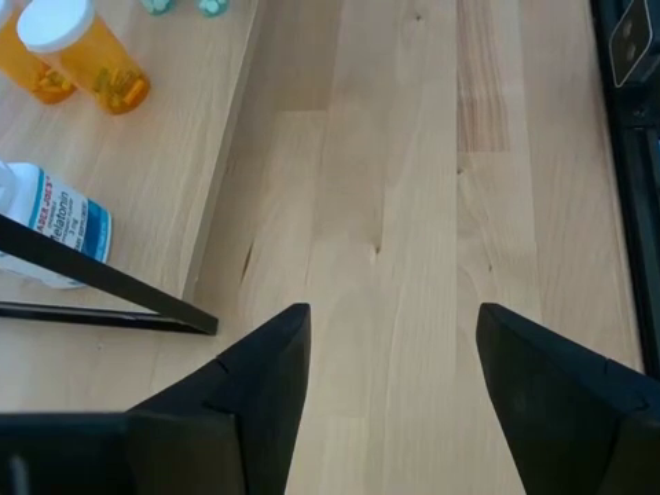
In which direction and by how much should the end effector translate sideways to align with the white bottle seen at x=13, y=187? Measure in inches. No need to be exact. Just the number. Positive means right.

-7

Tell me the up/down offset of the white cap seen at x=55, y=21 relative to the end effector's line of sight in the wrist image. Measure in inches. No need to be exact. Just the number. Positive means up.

4

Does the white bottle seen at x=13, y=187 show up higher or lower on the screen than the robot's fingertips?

Higher

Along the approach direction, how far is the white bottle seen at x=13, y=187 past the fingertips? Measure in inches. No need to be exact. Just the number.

4

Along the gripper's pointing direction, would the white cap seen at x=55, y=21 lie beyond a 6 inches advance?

Yep

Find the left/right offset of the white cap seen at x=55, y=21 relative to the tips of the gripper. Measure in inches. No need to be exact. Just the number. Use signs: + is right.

-7

